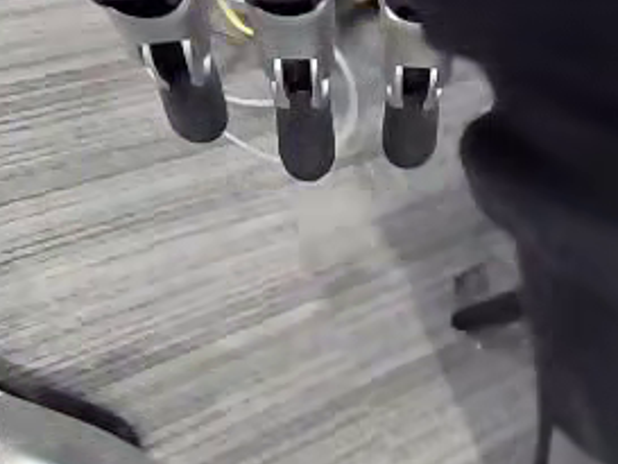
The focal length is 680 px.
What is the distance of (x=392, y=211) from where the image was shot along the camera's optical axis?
2.339 feet

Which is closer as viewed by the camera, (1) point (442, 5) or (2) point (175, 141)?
(1) point (442, 5)

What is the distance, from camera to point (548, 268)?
0.214 feet

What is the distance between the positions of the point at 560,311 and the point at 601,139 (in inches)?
0.86

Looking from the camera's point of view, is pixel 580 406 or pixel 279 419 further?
pixel 279 419

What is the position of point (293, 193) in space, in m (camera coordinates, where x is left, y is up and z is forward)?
(0.014, 0.037, 0.681)

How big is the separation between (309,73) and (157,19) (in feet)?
0.136

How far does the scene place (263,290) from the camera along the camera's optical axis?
65.0cm

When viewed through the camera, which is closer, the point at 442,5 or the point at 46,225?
the point at 442,5

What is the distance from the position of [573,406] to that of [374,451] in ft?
1.992

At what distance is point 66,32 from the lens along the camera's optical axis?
64.6 cm

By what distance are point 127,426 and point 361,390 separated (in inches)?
8.42

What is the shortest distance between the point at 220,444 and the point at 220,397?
0.041m

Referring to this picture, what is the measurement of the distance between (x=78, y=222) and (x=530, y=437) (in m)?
0.502

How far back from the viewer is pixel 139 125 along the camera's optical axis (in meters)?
0.647

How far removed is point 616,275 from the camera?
0.056 m

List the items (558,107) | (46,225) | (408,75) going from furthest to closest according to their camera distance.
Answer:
1. (46,225)
2. (408,75)
3. (558,107)

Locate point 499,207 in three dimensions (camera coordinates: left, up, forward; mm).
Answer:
(-19, 2, 68)

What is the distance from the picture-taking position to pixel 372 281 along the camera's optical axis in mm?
688

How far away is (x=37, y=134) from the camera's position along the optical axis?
0.618m

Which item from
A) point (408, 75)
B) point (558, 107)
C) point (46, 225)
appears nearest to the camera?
point (558, 107)

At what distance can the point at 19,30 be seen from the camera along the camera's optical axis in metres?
0.633

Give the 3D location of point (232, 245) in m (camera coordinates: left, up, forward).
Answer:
(0.071, -0.014, 0.650)
